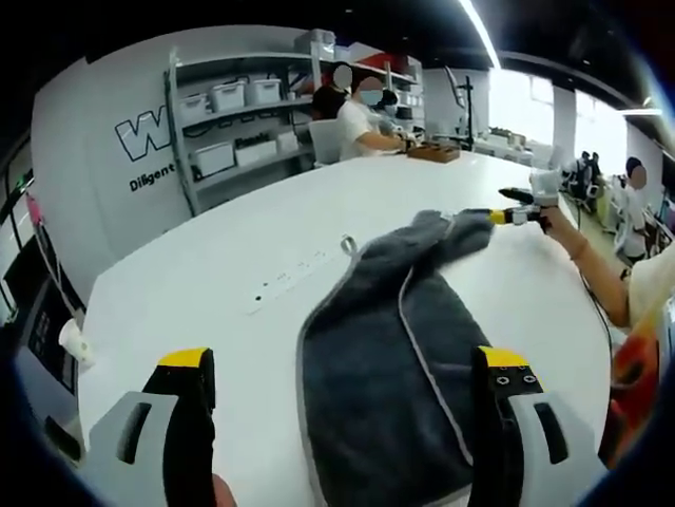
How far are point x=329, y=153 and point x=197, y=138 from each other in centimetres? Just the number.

150.0

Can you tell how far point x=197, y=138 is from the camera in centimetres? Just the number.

177.0

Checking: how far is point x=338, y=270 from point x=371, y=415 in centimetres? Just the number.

24.5

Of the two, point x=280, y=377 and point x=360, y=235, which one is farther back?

point x=360, y=235

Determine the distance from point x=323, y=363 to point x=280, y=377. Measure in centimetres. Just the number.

5.4

